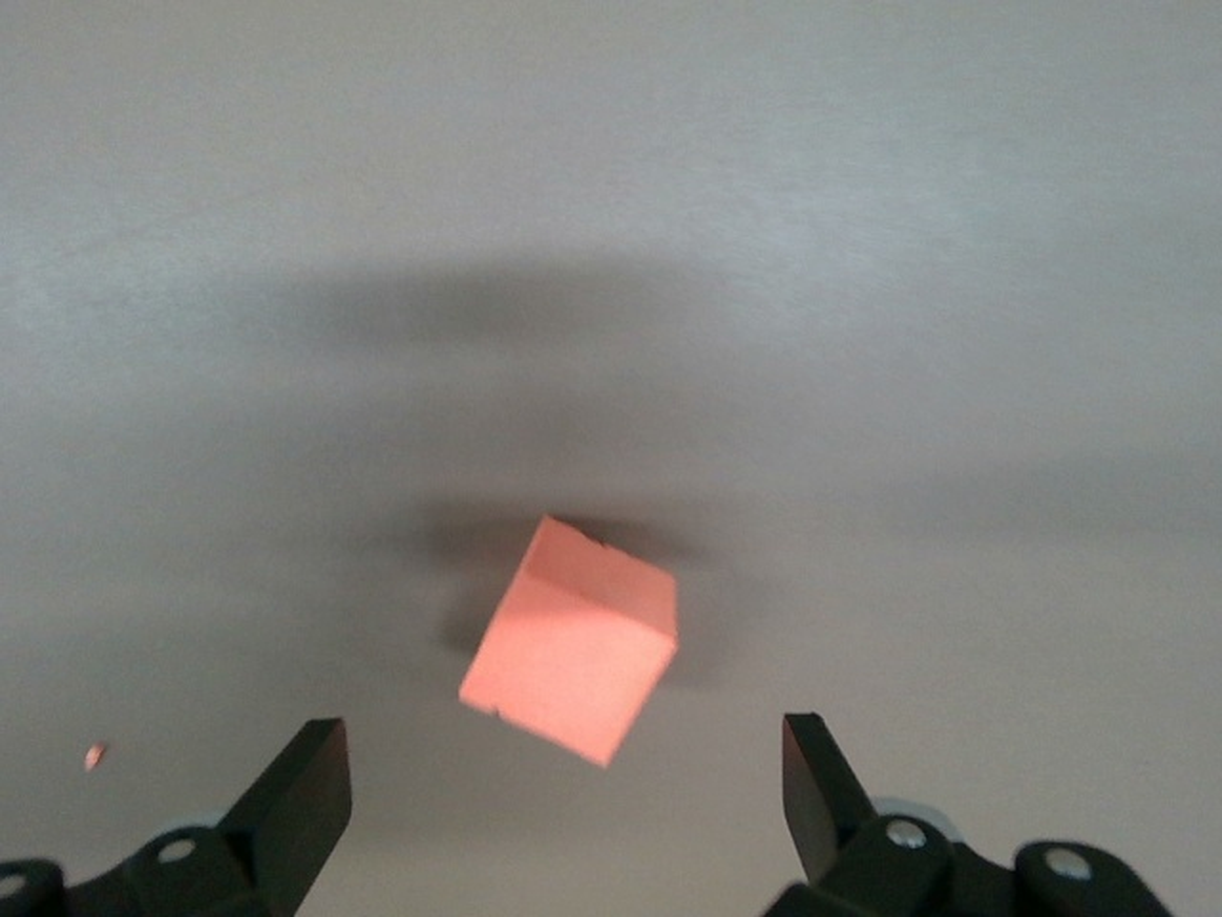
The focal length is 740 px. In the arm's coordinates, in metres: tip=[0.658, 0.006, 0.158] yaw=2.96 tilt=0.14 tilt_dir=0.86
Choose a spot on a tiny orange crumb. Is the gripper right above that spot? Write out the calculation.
Tiny orange crumb: at (96, 757)
Going straight down, the gripper lands at: (614, 506)
Offset right in the image ≈ -0.268 m
Offset up in the image ≈ -0.137 m
Image right, in the arm's axes = (cos(yaw), sin(yaw)) = (cos(2.96), sin(2.96)) = (-0.984, 0.181)
Image up, in the arm's axes = (-sin(yaw), cos(yaw)) = (-0.181, -0.984)
Move = offset right × image right + offset up × image up = -0.268 × (-0.984, 0.181) + (-0.137) × (-0.181, -0.984) = (0.289, 0.086) m
Target = tip + move = (0.658, 0.006) + (0.289, 0.086) = (0.947, 0.092) m
Length of the move = √(0.289² + 0.086²) = 0.302 m
Lined up (within 0.02 m)? 0.302 ≥ 0.02, so no
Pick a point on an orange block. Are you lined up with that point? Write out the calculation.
Orange block: at (571, 665)
Going straight down, the gripper lands at: (614, 506)
Offset right in the image ≈ -0.012 m
Offset up in the image ≈ -0.041 m
Image right, in the arm's axes = (cos(yaw), sin(yaw)) = (cos(2.96), sin(2.96)) = (-0.984, 0.181)
Image up, in the arm's axes = (-sin(yaw), cos(yaw)) = (-0.181, -0.984)
Move = offset right × image right + offset up × image up = -0.012 × (-0.984, 0.181) + (-0.041) × (-0.181, -0.984) = (0.019, 0.038) m
Target = tip + move = (0.658, 0.006) + (0.019, 0.038) = (0.677, 0.044) m
Length of the move = √(0.019² + 0.038²) = 0.042 m
Lined up (within 0.02 m)? 0.042 ≥ 0.02, so no
